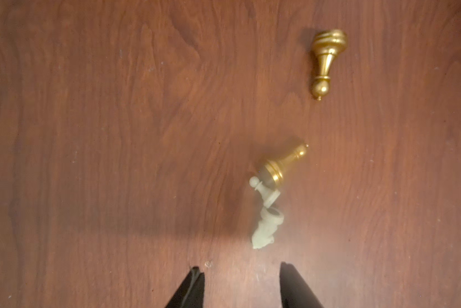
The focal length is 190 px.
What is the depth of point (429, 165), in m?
0.157
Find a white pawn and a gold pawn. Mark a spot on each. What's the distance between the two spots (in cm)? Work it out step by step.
White pawn: pixel (269, 194), depth: about 14.1 cm
Gold pawn: pixel (330, 41), depth: about 13.6 cm
Offset in the image plane: about 11.4 cm
Depth offset = 14.1 - 13.6 = 0.5 cm
Straight-line distance = sqrt(offset in the image plane^2 + depth offset^2) = sqrt(11.4^2 + 0.5^2) = 11.4 cm
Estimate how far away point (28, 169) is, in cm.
14.9
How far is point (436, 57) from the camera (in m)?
0.157
